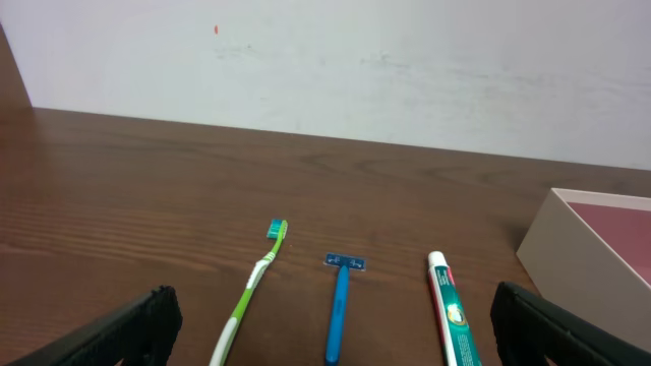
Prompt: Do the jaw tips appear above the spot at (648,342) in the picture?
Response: Yes.

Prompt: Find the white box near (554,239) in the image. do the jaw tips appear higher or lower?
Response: In the image, the jaw tips appear lower than the white box near (554,239).

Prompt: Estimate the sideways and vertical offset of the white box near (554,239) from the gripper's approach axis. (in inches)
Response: Shift 8.7 in right and 4.6 in down.

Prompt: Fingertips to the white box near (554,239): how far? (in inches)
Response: 12.5 in, roughly.

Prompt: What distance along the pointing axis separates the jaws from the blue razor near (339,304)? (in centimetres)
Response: Close to 13.5 cm.

